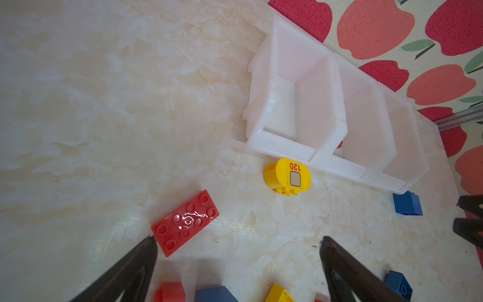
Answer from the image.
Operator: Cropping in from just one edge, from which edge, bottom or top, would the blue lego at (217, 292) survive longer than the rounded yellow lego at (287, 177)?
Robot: top
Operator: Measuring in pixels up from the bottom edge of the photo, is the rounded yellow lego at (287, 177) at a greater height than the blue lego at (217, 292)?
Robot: yes
